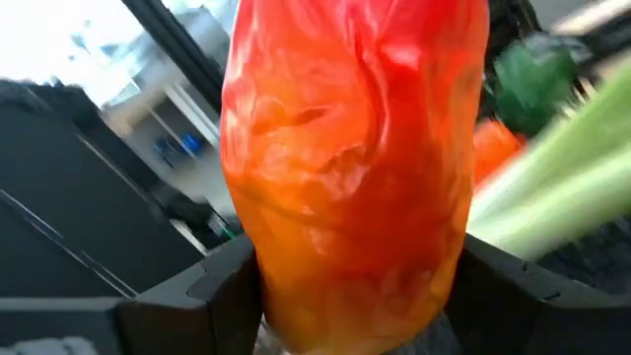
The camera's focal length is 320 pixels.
Depth reading at the surface at (417, 120) (m)? Round it.
0.06

Say whether the surface at (325, 90) sits closer to the lens than the surface at (558, 238) does.
Yes.

Camera distance of the surface at (303, 321) (m)? Round it.
0.08

In this picture, how far from the camera is the surface at (327, 234) (m)? Round it.
0.07

Could you check if the surface at (170, 154) is closer to the camera than 3 m?
No.

The surface at (433, 135) and the surface at (327, 234): distance (m)? Round it.
0.03

The surface at (303, 321) and the surface at (558, 238): distance (m)? Round it.
0.16

